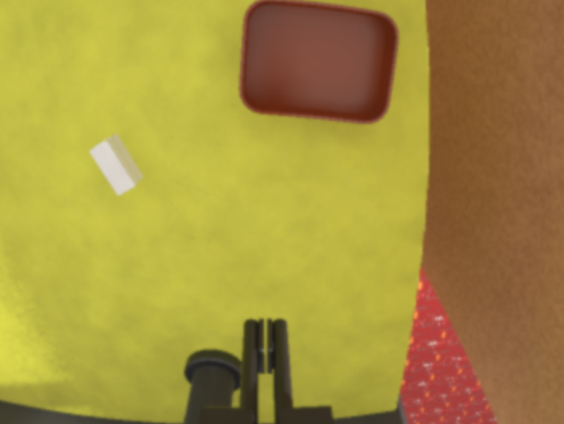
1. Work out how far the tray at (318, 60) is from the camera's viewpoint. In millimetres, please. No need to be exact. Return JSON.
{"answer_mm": 328}
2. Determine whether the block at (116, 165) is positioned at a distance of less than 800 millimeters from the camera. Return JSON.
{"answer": true}
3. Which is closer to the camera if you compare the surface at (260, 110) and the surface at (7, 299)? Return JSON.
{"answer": "surface at (260, 110)"}
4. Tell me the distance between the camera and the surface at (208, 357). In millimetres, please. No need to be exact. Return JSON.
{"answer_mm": 483}
